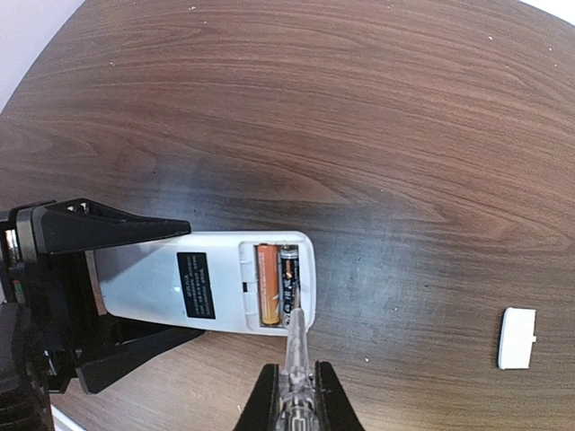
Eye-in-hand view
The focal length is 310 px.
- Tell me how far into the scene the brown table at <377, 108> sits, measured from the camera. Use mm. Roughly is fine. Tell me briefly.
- Somewhere near 266 millimeters.
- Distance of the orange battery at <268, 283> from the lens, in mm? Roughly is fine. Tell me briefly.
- Depth: 146 millimeters.
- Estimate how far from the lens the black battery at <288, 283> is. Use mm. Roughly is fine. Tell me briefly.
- Depth: 146 millimeters.
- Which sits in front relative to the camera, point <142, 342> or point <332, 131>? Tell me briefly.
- Should be point <142, 342>.
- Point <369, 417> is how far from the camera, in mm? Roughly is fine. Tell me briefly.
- It's 182 millimeters away.
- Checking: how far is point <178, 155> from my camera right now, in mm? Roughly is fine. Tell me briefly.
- Around 269 millimeters.
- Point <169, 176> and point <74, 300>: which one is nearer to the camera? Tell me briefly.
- It looks like point <74, 300> is nearer.
